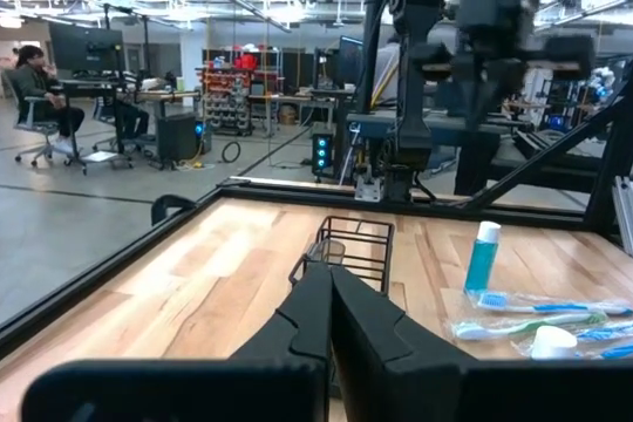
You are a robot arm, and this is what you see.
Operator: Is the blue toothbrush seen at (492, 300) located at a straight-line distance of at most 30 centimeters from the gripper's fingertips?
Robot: no
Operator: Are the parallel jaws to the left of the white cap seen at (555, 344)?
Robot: yes
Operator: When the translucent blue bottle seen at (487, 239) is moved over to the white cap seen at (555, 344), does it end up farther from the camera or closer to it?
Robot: closer
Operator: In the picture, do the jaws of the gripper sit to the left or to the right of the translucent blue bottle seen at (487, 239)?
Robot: left
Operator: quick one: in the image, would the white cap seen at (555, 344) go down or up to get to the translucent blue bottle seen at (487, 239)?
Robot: up
